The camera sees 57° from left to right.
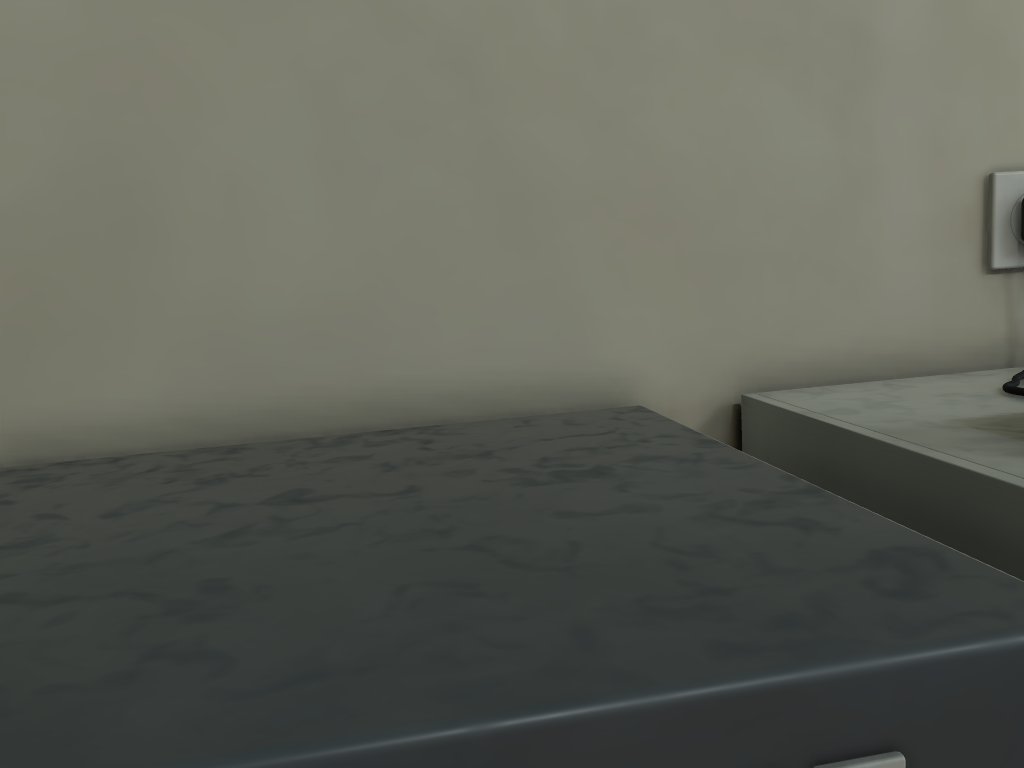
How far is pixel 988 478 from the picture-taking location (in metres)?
0.50

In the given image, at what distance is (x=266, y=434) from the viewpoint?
0.72 m

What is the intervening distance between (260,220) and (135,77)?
0.424 feet

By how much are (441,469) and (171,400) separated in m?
0.25

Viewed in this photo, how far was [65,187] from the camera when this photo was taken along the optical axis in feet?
2.20

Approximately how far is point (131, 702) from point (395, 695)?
0.09 meters

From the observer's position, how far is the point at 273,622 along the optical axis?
0.36 metres

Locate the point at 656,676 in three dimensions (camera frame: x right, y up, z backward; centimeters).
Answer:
(4.6, -9.2, -29.7)

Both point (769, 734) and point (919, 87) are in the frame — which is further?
point (919, 87)

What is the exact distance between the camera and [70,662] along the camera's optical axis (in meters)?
0.33

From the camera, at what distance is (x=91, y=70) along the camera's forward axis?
0.66 meters

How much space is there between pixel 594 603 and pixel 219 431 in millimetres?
440

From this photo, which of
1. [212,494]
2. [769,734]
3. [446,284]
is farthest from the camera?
[446,284]

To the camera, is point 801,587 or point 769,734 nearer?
point 769,734

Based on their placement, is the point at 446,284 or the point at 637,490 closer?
the point at 637,490

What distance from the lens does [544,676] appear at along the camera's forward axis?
301 millimetres

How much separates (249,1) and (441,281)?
0.800ft

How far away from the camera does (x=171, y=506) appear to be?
0.54 metres

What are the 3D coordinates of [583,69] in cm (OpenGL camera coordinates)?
(5.6, 24.6, -73.6)

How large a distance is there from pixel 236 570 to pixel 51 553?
110 mm

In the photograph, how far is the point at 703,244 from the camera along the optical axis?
0.78 m

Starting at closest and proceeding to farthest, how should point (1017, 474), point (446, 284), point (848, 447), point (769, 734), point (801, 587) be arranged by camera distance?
point (769, 734), point (801, 587), point (1017, 474), point (848, 447), point (446, 284)

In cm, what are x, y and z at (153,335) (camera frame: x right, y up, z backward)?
(-26.5, 3.6, -69.6)
